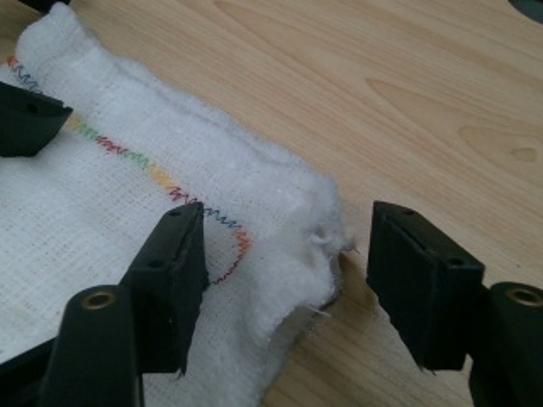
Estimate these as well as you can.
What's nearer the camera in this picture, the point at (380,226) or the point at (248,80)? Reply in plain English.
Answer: That's the point at (380,226).
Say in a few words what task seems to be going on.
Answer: Grasping or moving a cloth.
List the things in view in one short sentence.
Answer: A white cloth with multicoloured stitching, black gripper fingers and a light wood-grain surface are in view.
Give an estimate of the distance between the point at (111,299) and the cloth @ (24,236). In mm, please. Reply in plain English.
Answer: 43mm
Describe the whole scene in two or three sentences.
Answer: A white woven cloth with a line of rainbow-coloured zigzag stitching lies on a light wood-grain surface. Black gripper fingers reach in from the bottom of the view, with one over the cloth and another just beyond its frayed corner. Other dark parts show at the left and top edges.
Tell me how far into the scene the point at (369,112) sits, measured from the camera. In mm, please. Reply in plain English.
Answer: 139mm.
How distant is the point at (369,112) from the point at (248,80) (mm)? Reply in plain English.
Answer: It comes to 47mm.
